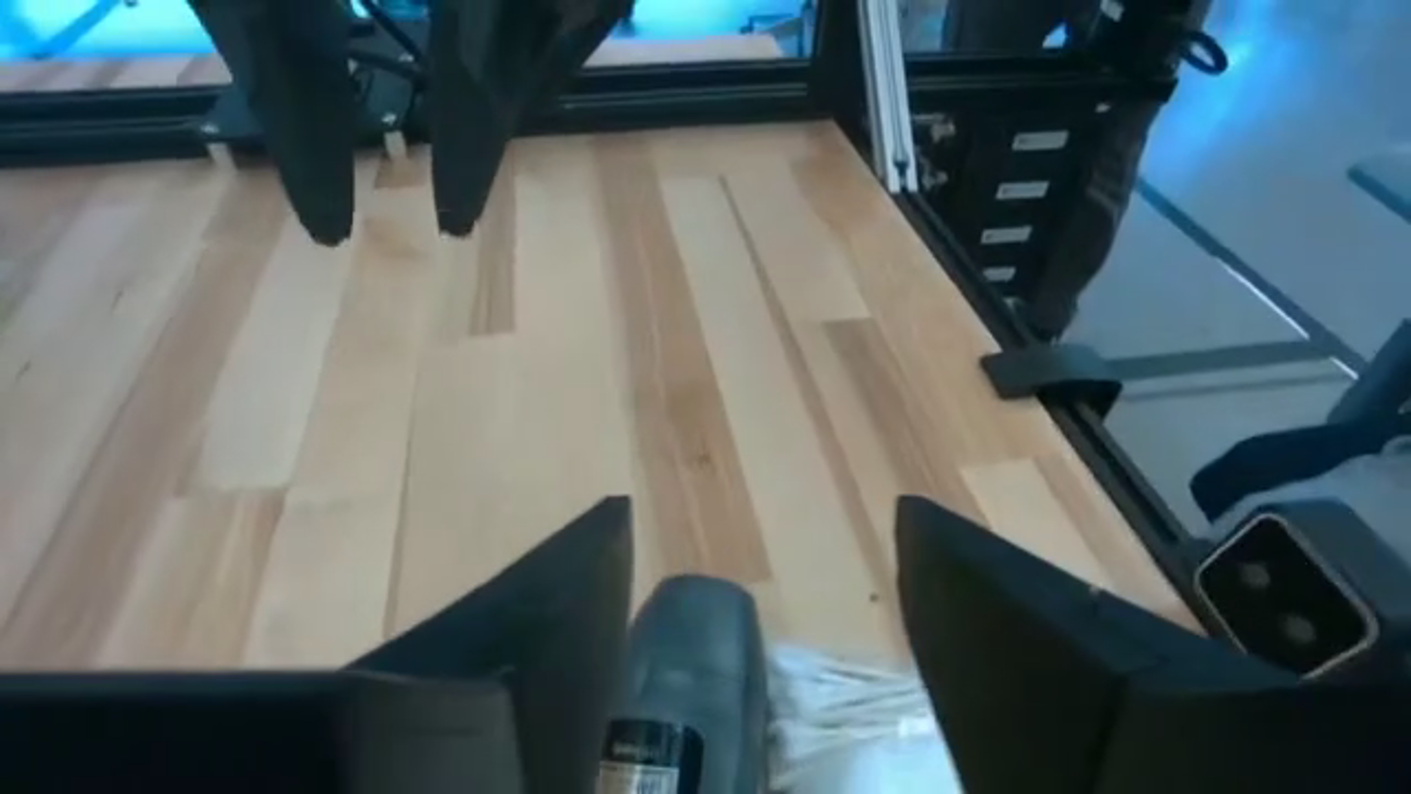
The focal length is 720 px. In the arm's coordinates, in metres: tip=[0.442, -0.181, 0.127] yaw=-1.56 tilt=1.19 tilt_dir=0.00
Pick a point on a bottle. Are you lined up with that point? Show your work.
Bottle: at (684, 684)
Going straight down, the gripper lands at: (748, 770)
Error right in the image: about -0.016 m
Error up in the image: about 0.019 m
Image right, in the arm's axes = (cos(yaw), sin(yaw)) = (cos(-1.56), sin(-1.56)) = (0.011, -1.000)
Image up, in the arm's axes = (-sin(yaw), cos(yaw)) = (1.000, 0.011)
Move = error right * image right + error up * image up = -0.016 * (0.011, -1.000) + 0.019 * (1.000, 0.011) = (0.019, 0.016) m
Target = tip + move = (0.442, -0.181) + (0.019, 0.016) = (0.461, -0.165) m
Length of the move = sqrt(0.019^2 + 0.016^2) = 0.025 m
Lined up (within 0.02 m)? 0.025 >= 0.02, so no
